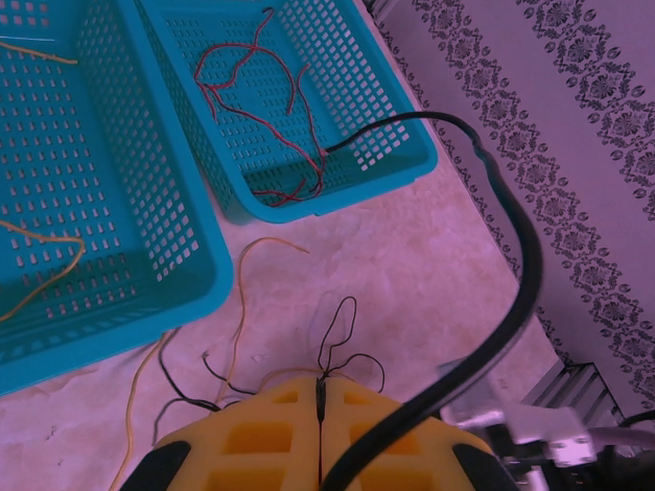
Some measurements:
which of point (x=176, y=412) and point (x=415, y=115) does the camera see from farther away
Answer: The farther one is point (x=415, y=115).
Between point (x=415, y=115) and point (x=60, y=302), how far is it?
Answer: About 39.7 centimetres, straight-line.
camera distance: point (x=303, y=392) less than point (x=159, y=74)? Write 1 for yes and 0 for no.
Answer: 1
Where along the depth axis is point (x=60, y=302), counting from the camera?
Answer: The depth is 31.7 centimetres.
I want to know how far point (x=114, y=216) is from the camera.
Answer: The depth is 36.1 centimetres.
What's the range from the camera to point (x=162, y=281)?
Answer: 34.4 centimetres, roughly.
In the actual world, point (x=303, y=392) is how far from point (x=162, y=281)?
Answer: The distance is about 29.5 centimetres.
